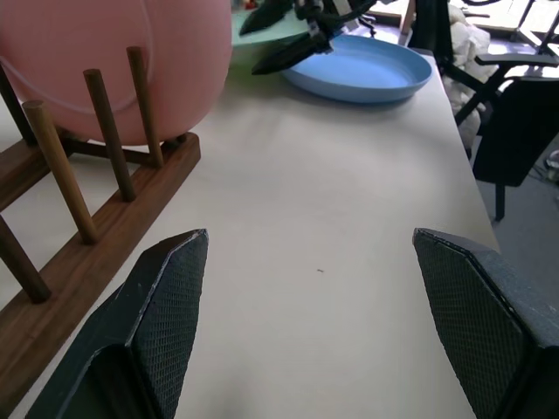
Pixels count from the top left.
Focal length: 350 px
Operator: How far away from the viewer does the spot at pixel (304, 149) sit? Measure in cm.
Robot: roughly 31.0 centimetres
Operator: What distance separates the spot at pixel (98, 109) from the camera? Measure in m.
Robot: roughly 0.184 metres
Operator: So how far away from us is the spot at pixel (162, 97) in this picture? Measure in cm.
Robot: roughly 21.8 centimetres
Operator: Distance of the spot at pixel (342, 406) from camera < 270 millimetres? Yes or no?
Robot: yes
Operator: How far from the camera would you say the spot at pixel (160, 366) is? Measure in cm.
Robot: roughly 6.6 centimetres
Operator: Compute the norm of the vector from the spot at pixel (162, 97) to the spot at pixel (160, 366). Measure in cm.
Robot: roughly 19.0 centimetres
